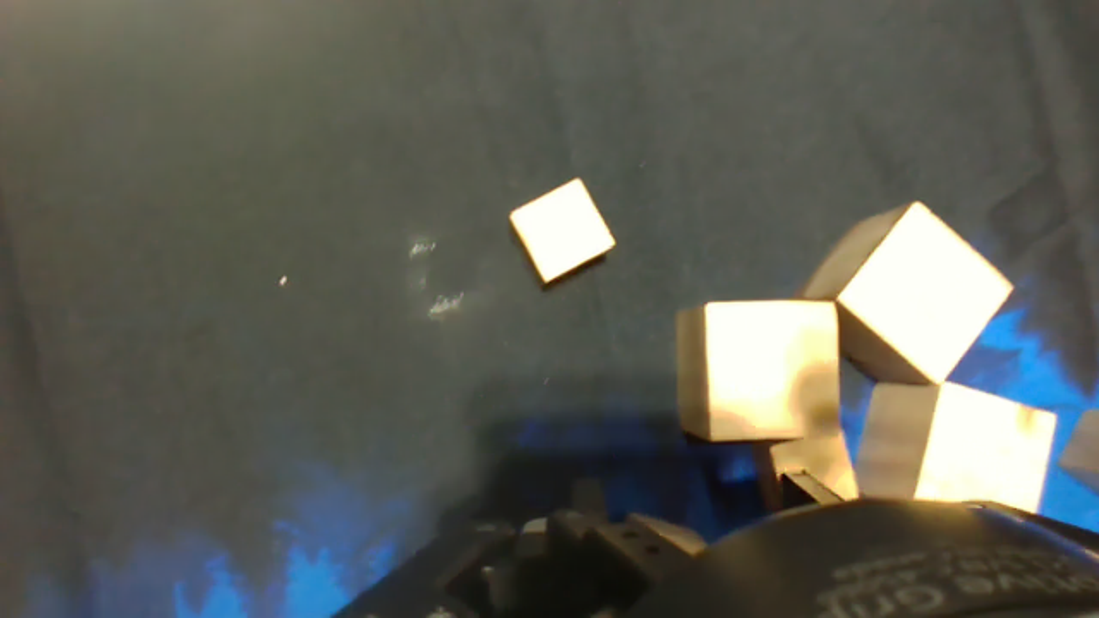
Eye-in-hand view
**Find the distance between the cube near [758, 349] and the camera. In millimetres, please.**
Around 283 millimetres.

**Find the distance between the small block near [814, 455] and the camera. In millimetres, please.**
Around 302 millimetres.

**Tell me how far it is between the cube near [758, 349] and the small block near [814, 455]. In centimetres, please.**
Around 5.4 centimetres.

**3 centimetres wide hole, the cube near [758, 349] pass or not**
No.

